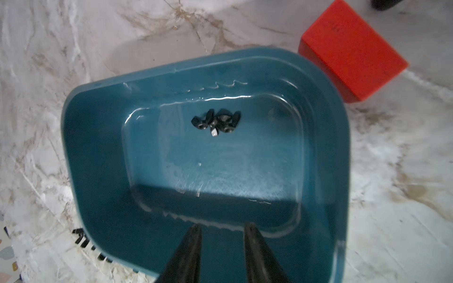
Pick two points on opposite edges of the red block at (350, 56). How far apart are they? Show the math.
Physical span ≈ 5.6 cm
Endpoints: (315, 21), (381, 86)
Span in the image = √((381 − 315)² + (86 − 21)²) = 93 px
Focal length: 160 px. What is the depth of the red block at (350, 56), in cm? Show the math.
Depth = focal length × physical span / span in the image = 160 × 5.6 / 93 = 9.6 cm
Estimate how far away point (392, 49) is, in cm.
9.3
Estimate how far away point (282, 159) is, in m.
0.15
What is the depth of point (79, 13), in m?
0.22
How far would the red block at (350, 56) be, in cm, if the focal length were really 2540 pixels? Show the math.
Depth = focal length × physical span / span in the image = 2540 × 5.6 / 93 = 152.9 cm
